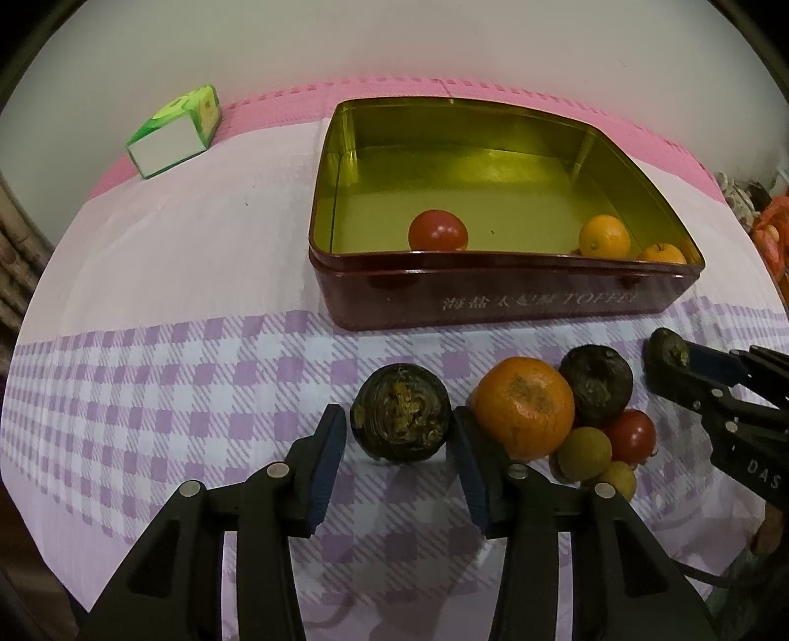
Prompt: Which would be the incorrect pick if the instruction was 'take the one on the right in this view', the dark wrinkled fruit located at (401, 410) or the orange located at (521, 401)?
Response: The dark wrinkled fruit.

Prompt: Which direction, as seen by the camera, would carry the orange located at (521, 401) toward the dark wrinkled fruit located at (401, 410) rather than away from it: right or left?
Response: Left.

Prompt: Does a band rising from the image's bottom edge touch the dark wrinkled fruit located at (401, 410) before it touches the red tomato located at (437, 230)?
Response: Yes.

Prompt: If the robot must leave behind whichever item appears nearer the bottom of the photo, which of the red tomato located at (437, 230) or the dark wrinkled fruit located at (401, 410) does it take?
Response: The red tomato.

